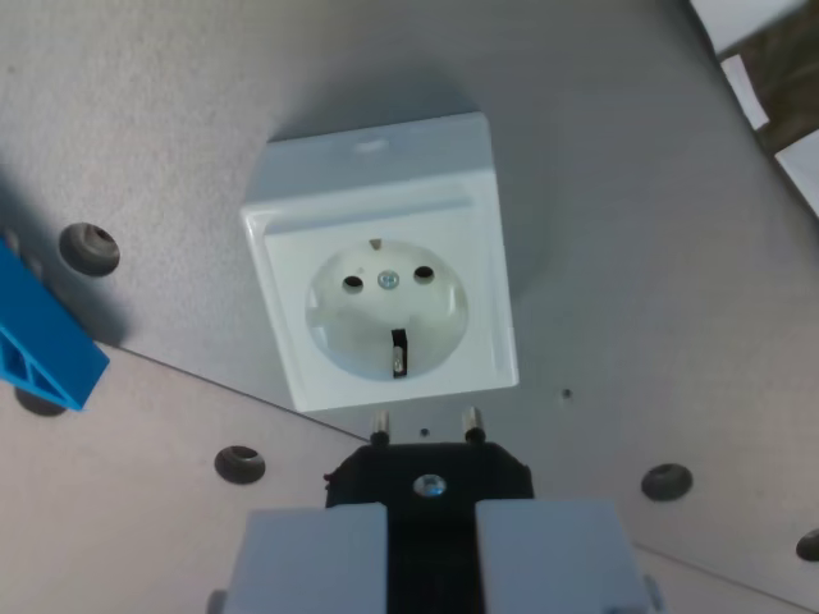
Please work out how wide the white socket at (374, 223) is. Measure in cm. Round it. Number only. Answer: 6
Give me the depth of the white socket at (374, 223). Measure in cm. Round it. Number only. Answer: 18
